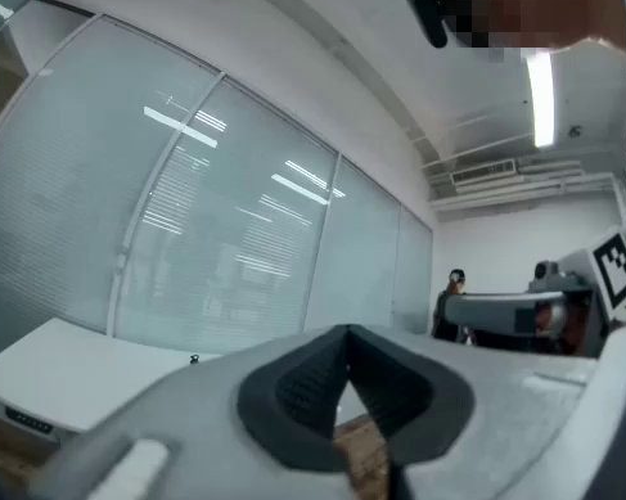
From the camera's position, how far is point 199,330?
4.230 ft

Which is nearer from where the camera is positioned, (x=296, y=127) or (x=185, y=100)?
(x=185, y=100)

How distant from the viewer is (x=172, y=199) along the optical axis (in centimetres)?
119.4

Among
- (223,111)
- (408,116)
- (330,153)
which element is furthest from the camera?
(408,116)

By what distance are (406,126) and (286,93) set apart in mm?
2444

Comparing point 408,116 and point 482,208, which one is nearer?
point 408,116

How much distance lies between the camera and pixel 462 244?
3.250 m

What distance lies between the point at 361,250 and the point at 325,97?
194.8 cm

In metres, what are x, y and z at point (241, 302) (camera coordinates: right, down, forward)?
(-0.560, 0.412, 1.474)

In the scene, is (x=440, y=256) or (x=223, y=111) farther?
(x=440, y=256)

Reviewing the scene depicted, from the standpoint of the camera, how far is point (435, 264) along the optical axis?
11.516 feet

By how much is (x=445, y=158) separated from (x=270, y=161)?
11.148ft

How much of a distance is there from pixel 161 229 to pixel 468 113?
4092mm

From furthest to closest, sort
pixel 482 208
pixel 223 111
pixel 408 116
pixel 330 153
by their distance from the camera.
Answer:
pixel 482 208 → pixel 408 116 → pixel 330 153 → pixel 223 111

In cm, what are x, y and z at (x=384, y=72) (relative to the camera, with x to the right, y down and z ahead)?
(95.5, -249.4, 196.3)

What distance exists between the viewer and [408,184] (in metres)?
2.970

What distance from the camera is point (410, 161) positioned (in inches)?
122.24

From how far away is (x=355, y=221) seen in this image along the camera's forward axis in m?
2.208

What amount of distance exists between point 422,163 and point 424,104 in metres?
1.404

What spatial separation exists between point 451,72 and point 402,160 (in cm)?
159.5

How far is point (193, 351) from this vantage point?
1249 mm

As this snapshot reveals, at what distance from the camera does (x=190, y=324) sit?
1.256 metres

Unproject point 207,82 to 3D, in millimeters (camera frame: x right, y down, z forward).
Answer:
(-948, -1387, 1227)
